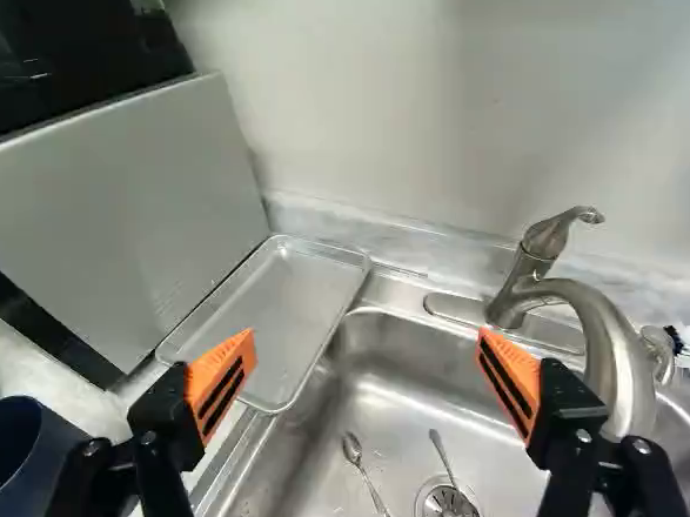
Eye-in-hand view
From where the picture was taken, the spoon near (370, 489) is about 43.5 cm away.
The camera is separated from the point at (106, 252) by 30.3 cm.
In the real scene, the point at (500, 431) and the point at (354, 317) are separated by 33.2 cm, point to point.
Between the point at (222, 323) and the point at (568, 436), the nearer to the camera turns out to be the point at (568, 436).
